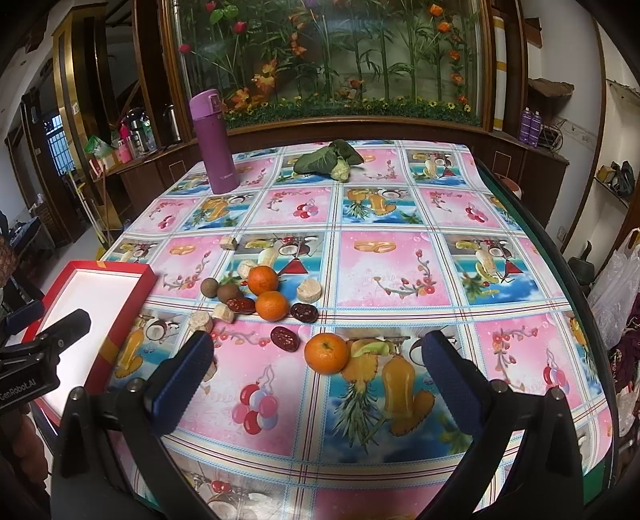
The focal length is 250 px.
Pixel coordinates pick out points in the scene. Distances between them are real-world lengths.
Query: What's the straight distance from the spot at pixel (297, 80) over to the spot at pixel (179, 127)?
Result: Just about 80.5 cm.
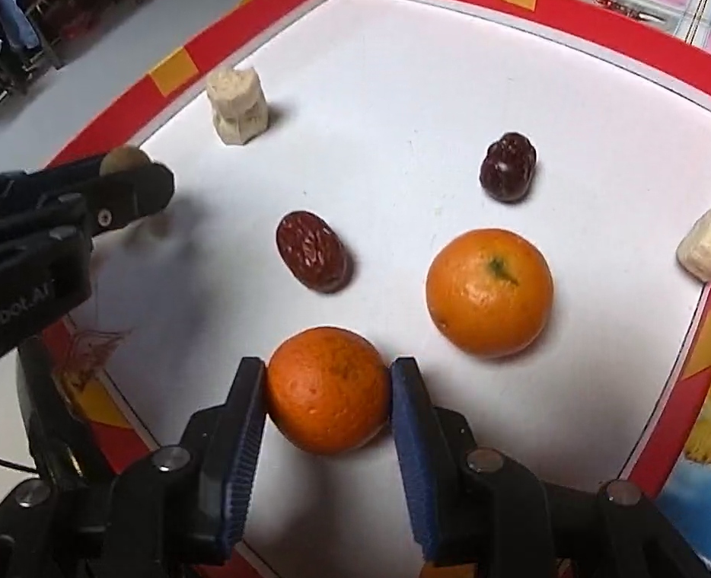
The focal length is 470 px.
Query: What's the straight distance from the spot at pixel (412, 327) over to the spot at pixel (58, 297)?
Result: Just about 9.8 cm.
